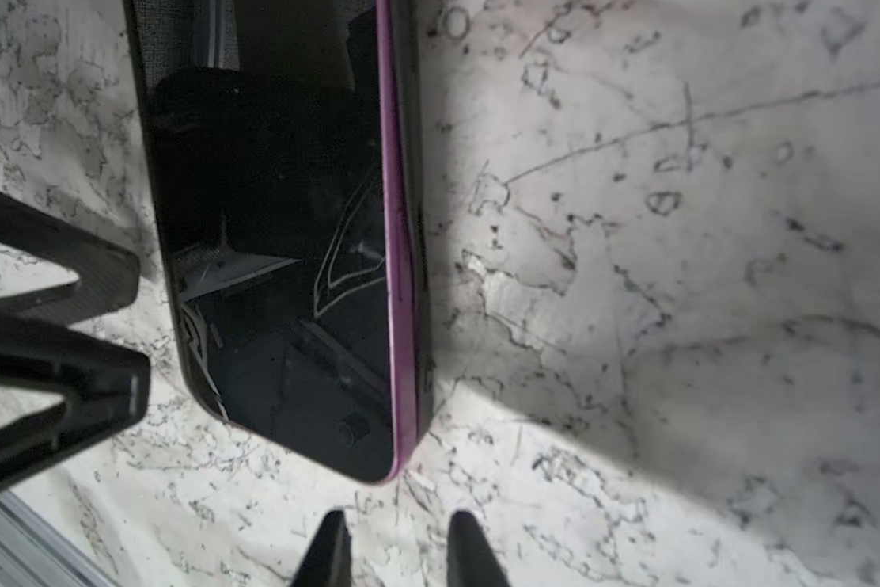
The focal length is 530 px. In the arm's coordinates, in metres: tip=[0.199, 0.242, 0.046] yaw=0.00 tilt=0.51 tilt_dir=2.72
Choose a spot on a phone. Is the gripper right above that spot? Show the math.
Phone: pixel (276, 74)
Going straight down, the gripper lands at: (461, 434)
Error right in the picture ≈ -0.038 m
Error up in the picture ≈ 0.076 m
Picture right, in the arm's axes = (cos(yaw), sin(yaw)) = (cos(0.00), sin(0.00)) = (1.000, 0.000)
Picture up, in the arm's axes = (-sin(yaw), cos(yaw)) = (0.000, 1.000)
Move = error right × picture right + error up × picture up = -0.038 × (1.000, 0.000) + 0.076 × (0.000, 1.000) = (-0.038, 0.076) m
Goal = tip + move = (0.199, 0.242) + (-0.038, 0.076) = (0.161, 0.318) m
Distance to move = √((-0.038)² + 0.076²) = 0.085 m
Lined up (within 0.02 m)? 0.085 ≥ 0.02, so no
